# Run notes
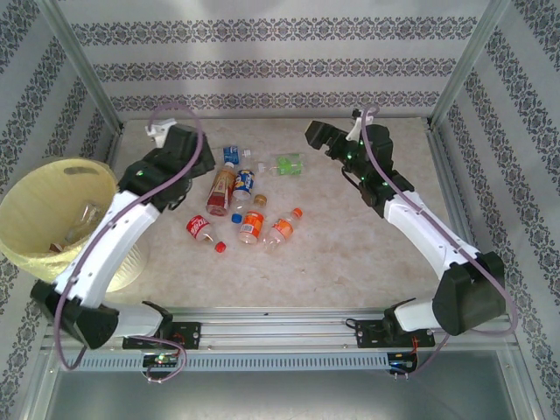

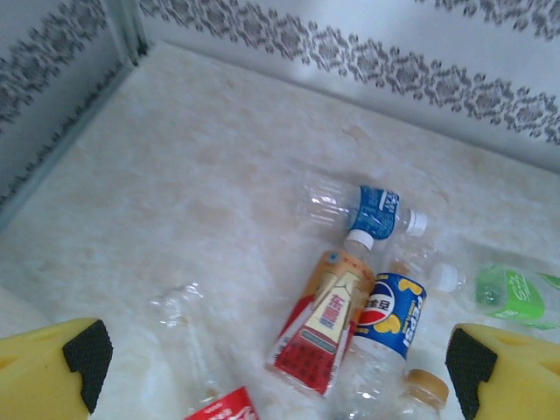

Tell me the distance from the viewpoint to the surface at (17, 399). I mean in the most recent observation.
0.063 m
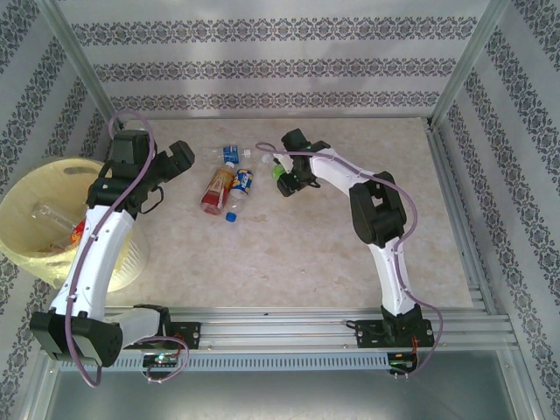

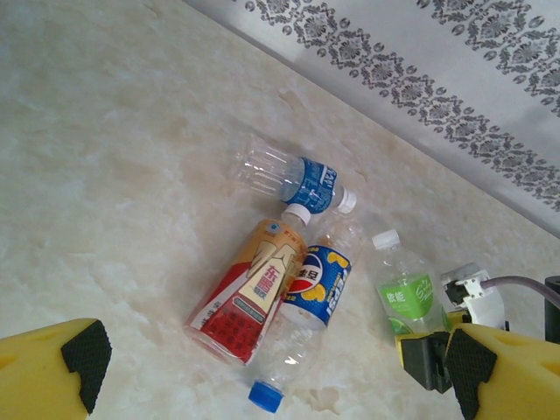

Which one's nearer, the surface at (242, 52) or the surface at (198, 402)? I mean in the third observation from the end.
The surface at (198, 402)
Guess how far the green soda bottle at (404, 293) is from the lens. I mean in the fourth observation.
0.420 m
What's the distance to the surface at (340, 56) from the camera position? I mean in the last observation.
0.504 m
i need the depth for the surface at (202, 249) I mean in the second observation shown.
0.422 m
